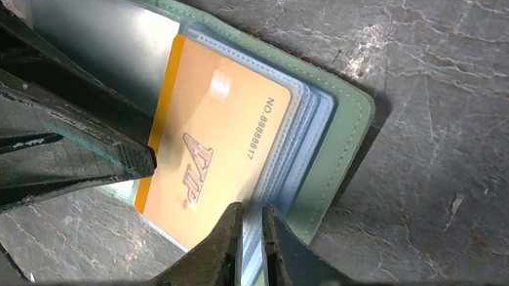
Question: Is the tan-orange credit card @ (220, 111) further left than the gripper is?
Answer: yes

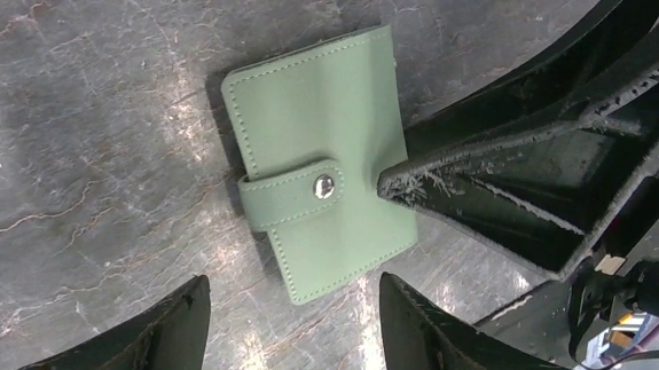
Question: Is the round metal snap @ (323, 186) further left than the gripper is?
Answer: no

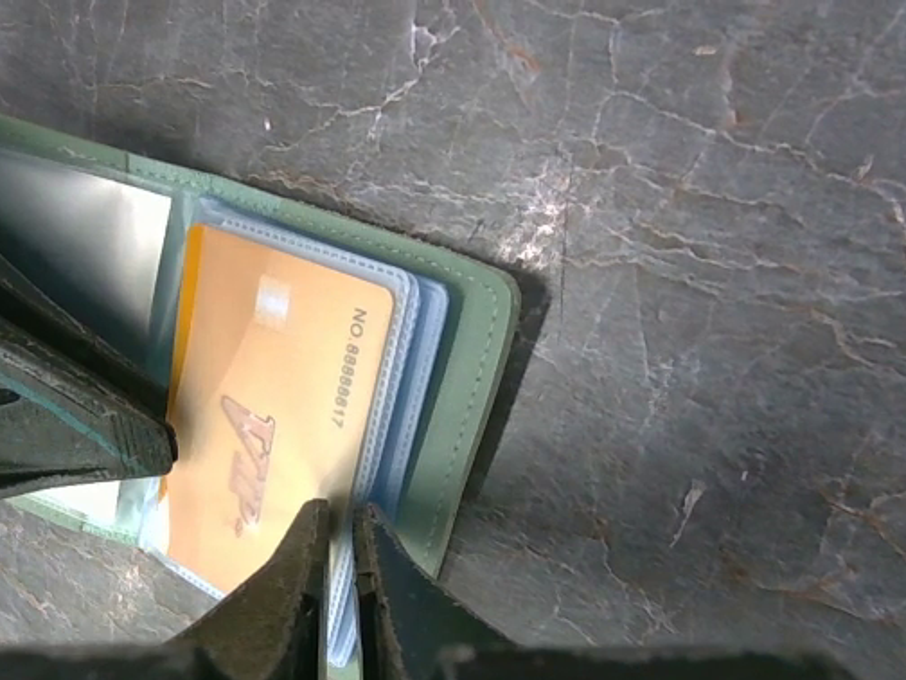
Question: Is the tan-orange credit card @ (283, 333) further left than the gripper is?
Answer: yes

